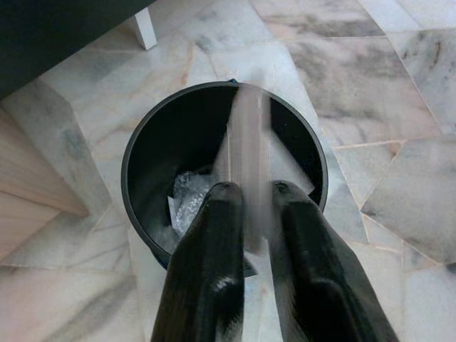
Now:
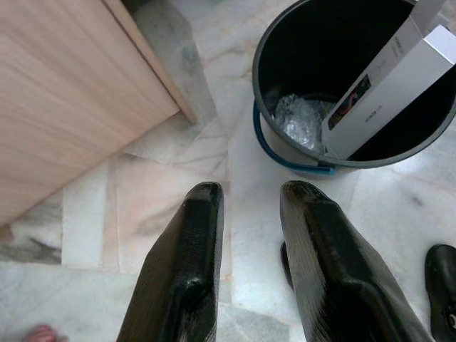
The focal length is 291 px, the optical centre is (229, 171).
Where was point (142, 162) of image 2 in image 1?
[26, 272]
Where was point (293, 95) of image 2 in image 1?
[188, 172]
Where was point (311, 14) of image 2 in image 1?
[181, 110]
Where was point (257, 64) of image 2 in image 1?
[126, 178]
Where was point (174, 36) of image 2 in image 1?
[52, 119]
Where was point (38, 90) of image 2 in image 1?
out of view
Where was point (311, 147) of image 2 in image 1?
hidden
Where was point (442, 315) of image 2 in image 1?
out of view
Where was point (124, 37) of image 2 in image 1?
out of view
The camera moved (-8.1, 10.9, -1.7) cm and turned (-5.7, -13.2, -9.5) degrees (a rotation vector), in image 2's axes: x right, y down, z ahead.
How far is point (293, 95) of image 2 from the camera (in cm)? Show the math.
Match in image 1: (188, 172)
Lens distortion: small
Without the rotation = (188, 172) rotated by (5.7, 13.2, 9.5) degrees = (258, 142)
Disparity in y = 142 − 95 = 47 px
Pixels from centre = 142 − 171 = -29 px
Depth = (focal length × move down − pixels from centre × move ahead) / disparity = (291 × 10.9 − (-29) × (-1.7)) / 47 = (3171.9 − 49.3) / 47 = 3122.6 / 47 = 66.4 cm
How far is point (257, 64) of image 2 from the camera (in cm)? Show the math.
Match in image 1: (126, 178)
Lens distortion: small
Without the rotation = (126, 178) rotated by (5.7, 13.2, 9.5) degrees = (199, 138)
Disparity in y = 138 − 64 = 74 px
Pixels from centre = 138 − 171 = -33 px
Depth = (focal length × move down − pixels from centre × move ahead) / disparity = (291 × 10.9 − (-33) × (-1.7)) / 74 = (3171.9 − 56.1) / 74 = 3115.8 / 74 = 42.1 cm
